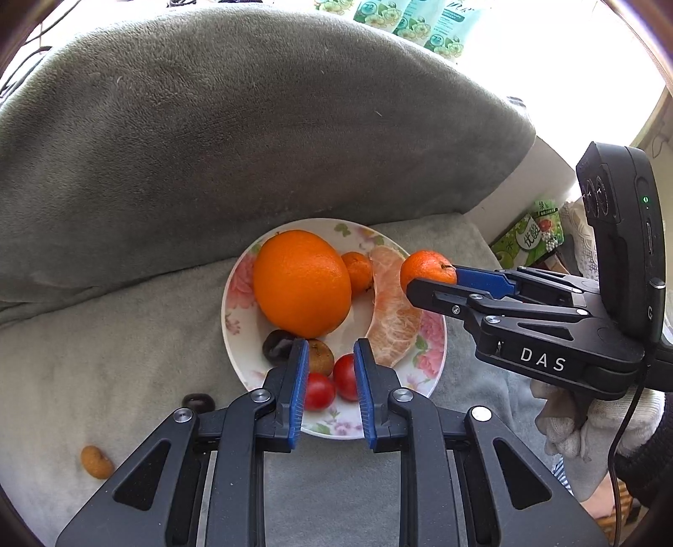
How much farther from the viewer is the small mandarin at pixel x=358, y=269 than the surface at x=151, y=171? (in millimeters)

104

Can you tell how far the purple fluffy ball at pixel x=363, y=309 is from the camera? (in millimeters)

No purple fluffy ball in view.

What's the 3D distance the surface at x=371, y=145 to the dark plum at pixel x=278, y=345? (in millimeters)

160

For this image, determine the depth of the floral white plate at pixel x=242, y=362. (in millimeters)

152

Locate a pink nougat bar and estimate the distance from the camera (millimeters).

Not in the image.

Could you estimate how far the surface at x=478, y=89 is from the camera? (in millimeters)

152

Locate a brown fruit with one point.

x=322, y=358

